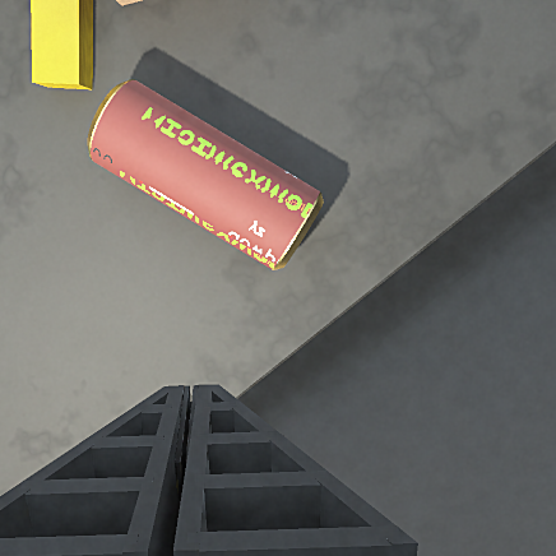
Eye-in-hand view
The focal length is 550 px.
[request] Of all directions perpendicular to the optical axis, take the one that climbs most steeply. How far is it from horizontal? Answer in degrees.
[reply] 11 degrees
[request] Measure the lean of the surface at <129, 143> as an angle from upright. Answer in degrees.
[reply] 82 degrees
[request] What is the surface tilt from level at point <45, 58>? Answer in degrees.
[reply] 0 degrees
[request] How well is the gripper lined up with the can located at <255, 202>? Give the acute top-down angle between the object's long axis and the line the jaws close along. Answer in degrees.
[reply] 33 degrees
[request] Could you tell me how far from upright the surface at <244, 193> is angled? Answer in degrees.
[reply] 78 degrees
